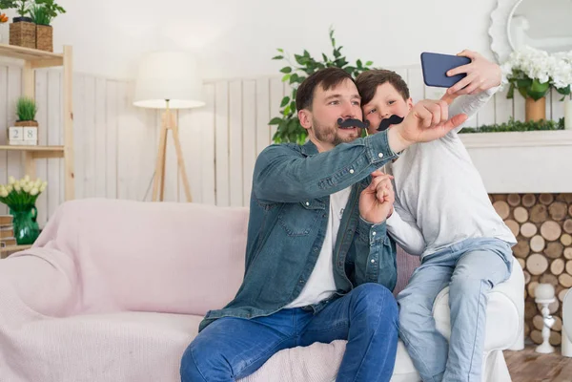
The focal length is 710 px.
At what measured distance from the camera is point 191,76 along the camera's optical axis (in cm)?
415

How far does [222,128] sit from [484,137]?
1.73 metres

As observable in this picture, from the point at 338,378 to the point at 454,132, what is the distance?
794 millimetres

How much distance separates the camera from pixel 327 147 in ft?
6.75

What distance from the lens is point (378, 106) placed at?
2.11 m

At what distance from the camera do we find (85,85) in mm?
4207

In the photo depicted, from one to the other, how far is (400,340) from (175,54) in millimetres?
2716

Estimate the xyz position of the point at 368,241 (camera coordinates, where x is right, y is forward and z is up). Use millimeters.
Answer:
(219, 1894, -133)

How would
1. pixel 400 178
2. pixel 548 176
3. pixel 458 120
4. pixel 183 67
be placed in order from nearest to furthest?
pixel 458 120 → pixel 400 178 → pixel 548 176 → pixel 183 67

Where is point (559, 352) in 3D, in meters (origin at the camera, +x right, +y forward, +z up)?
(1.35, 3.51, -0.80)

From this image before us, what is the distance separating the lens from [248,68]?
4.43 metres

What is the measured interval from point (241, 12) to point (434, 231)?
2798 mm

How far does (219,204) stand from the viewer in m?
4.50

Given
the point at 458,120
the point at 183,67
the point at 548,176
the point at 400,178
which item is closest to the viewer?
the point at 458,120

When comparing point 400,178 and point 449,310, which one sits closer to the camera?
point 449,310

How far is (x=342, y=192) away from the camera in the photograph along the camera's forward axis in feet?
6.60

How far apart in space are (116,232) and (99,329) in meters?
0.54

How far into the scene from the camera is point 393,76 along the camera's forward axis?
2.18 m

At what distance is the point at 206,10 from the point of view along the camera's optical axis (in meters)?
4.53

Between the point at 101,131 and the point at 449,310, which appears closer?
the point at 449,310

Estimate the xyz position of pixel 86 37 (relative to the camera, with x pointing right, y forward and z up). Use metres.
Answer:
(-1.18, 4.20, 0.90)

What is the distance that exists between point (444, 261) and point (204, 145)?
284cm
